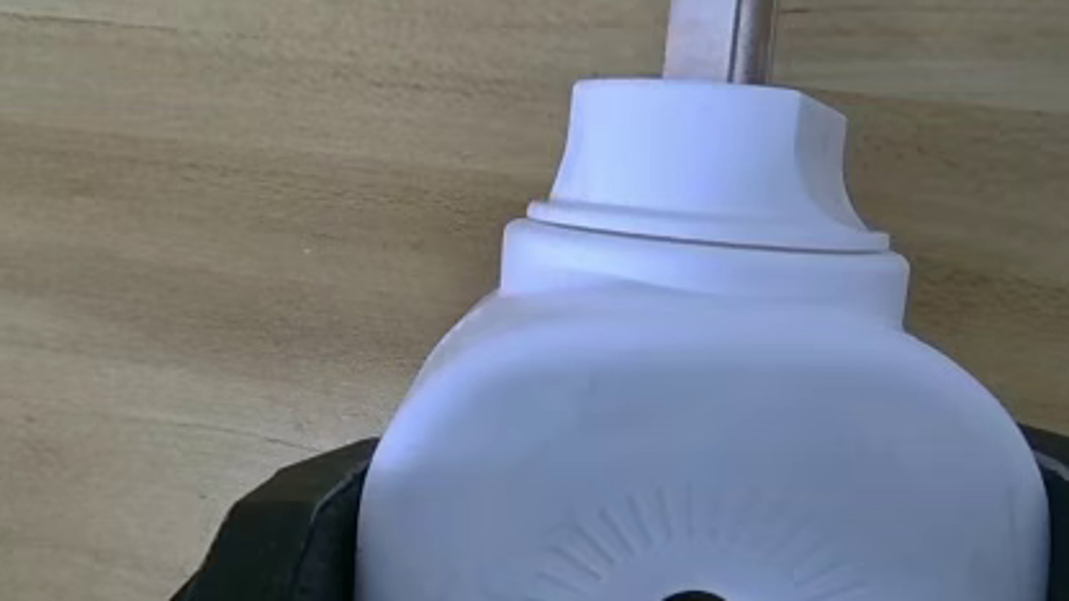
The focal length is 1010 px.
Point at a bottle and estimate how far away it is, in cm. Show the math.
Location: (700, 586)
Edge pixels: (404, 402), (1031, 459)
Apparent size = sqrt((1031 - 404)^2 + (459 - 402)^2) = 630 px
Real size: about 5.0 cm
Depth = focal length * real size / apparent size = 1010 * 5.0 / 630 = 8.0 cm
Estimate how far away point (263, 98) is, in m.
0.114
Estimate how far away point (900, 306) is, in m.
0.088
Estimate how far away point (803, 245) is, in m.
0.081
